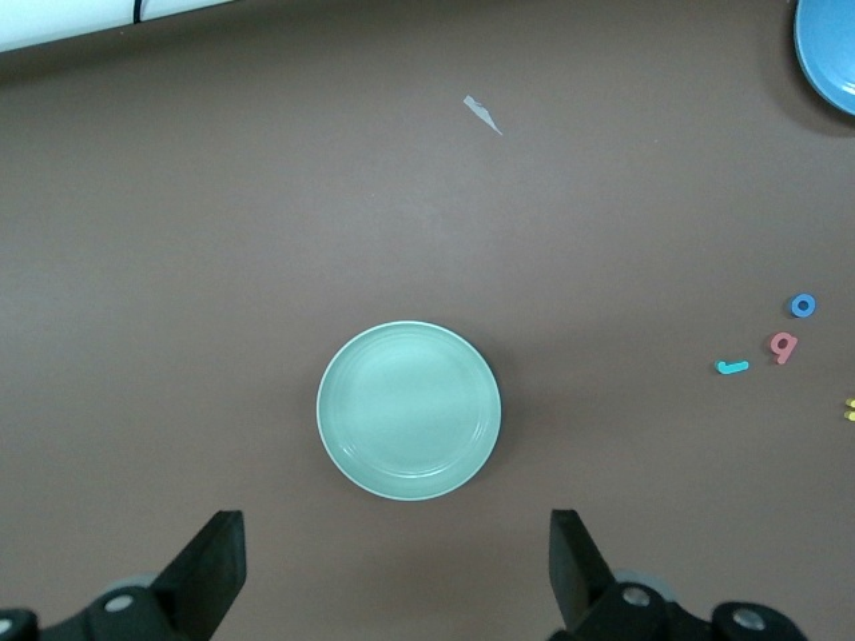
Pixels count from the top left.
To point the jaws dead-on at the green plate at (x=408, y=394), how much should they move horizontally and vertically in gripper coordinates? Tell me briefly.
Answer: You'd move 1.6 centimetres left and 4.9 centimetres down.
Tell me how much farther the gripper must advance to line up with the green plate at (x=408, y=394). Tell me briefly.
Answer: Roughly 40.6 centimetres.
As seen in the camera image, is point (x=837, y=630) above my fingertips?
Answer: No.
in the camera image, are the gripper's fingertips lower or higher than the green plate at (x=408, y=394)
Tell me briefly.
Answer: In the camera image, the gripper's fingertips appear lower than the green plate at (x=408, y=394).
